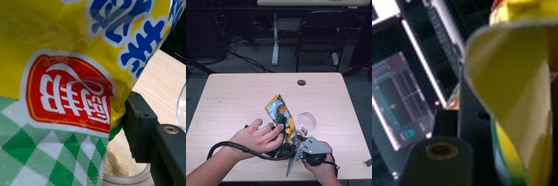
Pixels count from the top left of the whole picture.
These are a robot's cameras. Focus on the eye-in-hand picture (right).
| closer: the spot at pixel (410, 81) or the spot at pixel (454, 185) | spot at pixel (454, 185) |
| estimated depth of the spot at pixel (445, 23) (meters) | 1.48 |
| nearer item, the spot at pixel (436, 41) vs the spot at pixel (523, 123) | spot at pixel (523, 123) |
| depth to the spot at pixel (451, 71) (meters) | 1.83 |
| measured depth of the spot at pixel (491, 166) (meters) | 0.08 |
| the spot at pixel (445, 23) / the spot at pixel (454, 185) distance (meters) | 1.44 |
